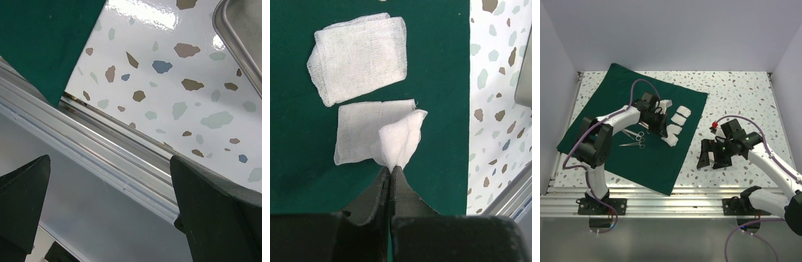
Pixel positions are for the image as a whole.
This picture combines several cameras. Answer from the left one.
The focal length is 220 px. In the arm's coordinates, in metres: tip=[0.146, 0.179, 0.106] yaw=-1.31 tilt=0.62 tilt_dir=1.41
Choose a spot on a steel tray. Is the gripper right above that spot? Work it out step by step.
Steel tray: pixel (255, 54)
Where the gripper would land: (164, 102)
Error right in the image ≈ 0.062 m
Error up in the image ≈ 0.058 m
Image right, in the arm's axes = (cos(yaw), sin(yaw)) = (cos(-1.31), sin(-1.31)) = (0.258, -0.966)
Image up, in the arm's axes = (-sin(yaw), cos(yaw)) = (0.966, 0.258)
Move = error right * image right + error up * image up = 0.062 * (0.258, -0.966) + 0.058 * (0.966, 0.258) = (0.072, -0.045) m
Target = tip + move = (0.146, 0.179) + (0.072, -0.045) = (0.218, 0.134) m
Length of the move = sqrt(0.072^2 + (-0.045)^2) = 0.085 m
Lined up (within 0.02 m)? 0.085 >= 0.02, so no
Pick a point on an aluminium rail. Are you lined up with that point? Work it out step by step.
Aluminium rail: pixel (113, 147)
Where the gripper would land: (164, 102)
Error right in the image ≈ -0.063 m
Error up in the image ≈ -0.090 m
Image right, in the arm's axes = (cos(yaw), sin(yaw)) = (cos(-1.31), sin(-1.31)) = (0.258, -0.966)
Image up, in the arm's axes = (-sin(yaw), cos(yaw)) = (0.966, 0.258)
Move = error right * image right + error up * image up = -0.063 * (0.258, -0.966) + (-0.090) * (0.966, 0.258) = (-0.103, 0.038) m
Target = tip + move = (0.146, 0.179) + (-0.103, 0.038) = (0.043, 0.217) m
Length of the move = sqrt((-0.103)^2 + 0.038^2) = 0.110 m
Lined up (within 0.02 m)? 0.110 >= 0.02, so no
